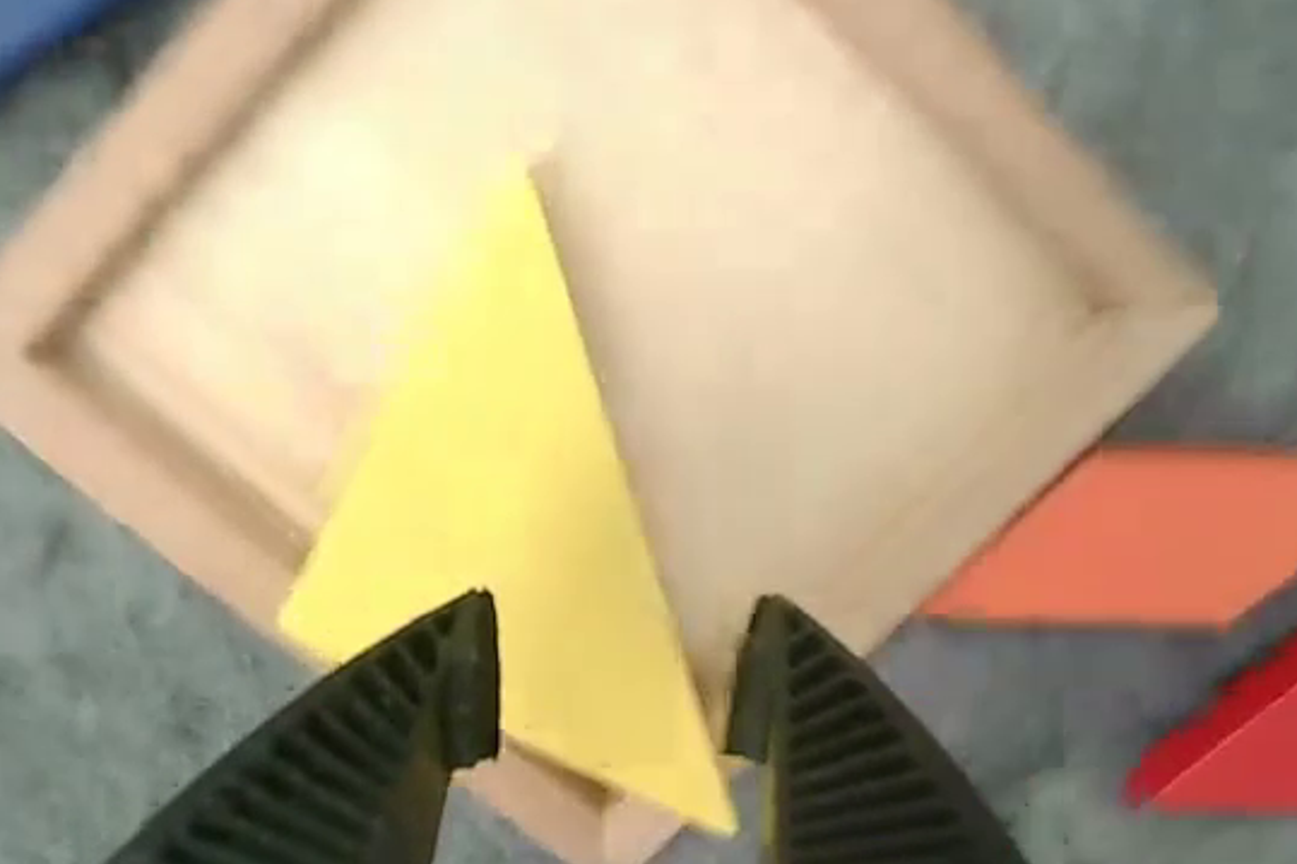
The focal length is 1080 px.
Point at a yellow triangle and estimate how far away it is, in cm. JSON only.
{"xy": [492, 477], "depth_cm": 13.8}
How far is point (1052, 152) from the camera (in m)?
0.139
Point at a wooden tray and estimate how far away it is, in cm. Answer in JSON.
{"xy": [865, 297], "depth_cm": 14.8}
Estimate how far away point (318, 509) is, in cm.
15.2
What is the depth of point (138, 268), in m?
0.142
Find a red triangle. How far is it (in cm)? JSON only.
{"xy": [1254, 754], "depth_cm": 15.9}
